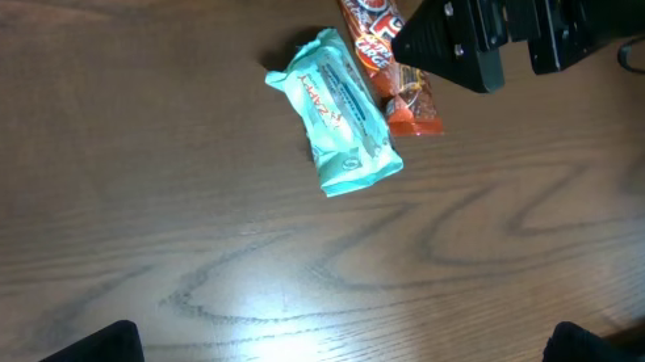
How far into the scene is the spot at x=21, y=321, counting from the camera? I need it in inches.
12.4 in
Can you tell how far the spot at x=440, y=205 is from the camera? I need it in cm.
38.1 cm
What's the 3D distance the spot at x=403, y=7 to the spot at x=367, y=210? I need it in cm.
17.4 cm
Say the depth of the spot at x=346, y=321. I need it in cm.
37.0 cm
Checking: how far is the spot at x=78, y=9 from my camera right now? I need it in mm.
308 mm
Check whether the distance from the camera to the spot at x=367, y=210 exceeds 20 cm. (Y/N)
Y
